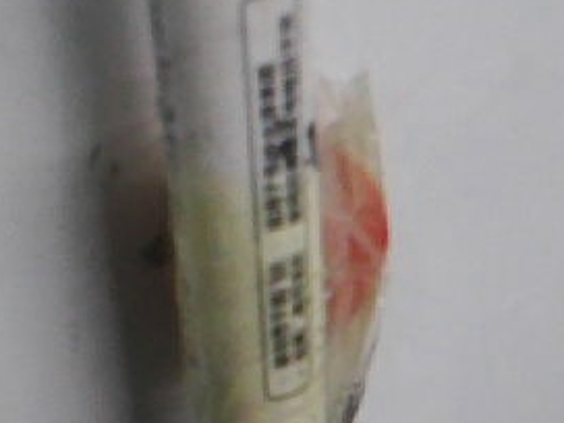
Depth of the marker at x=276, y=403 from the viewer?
105 millimetres
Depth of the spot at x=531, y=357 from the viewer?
170 millimetres
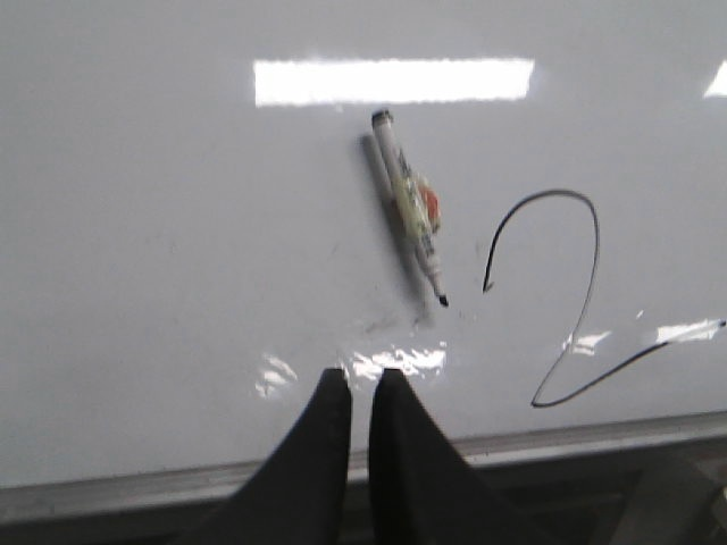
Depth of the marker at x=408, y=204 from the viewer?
351 millimetres
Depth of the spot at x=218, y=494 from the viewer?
305 millimetres
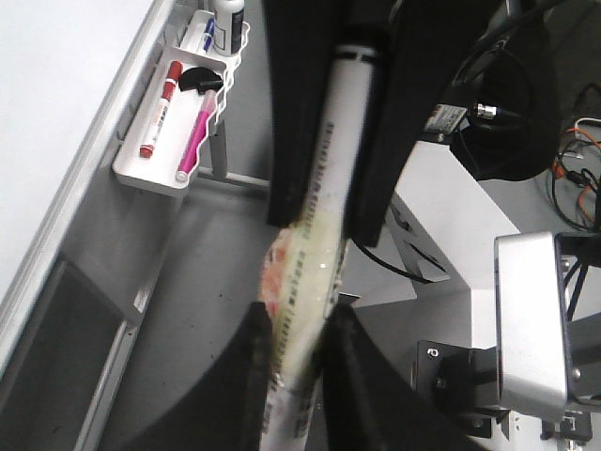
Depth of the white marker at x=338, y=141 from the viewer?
104 millimetres
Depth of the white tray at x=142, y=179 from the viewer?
508 millimetres
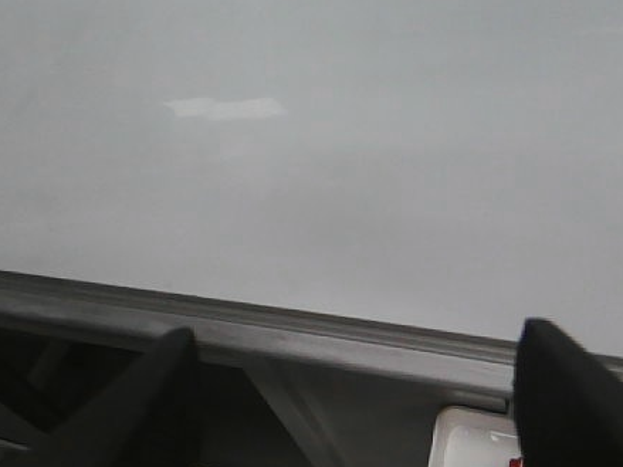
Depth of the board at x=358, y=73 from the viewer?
237 millimetres
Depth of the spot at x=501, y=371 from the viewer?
237 millimetres
